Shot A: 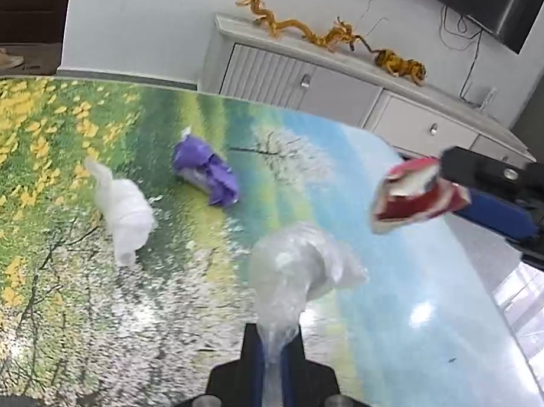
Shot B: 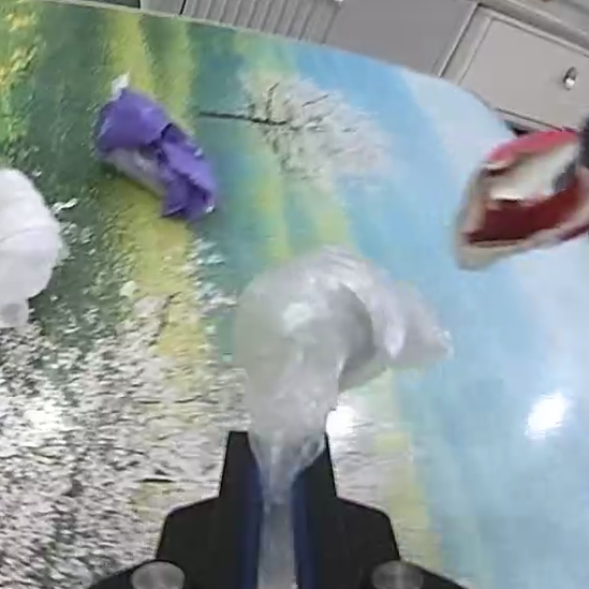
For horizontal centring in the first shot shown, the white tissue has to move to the right.
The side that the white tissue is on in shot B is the left.
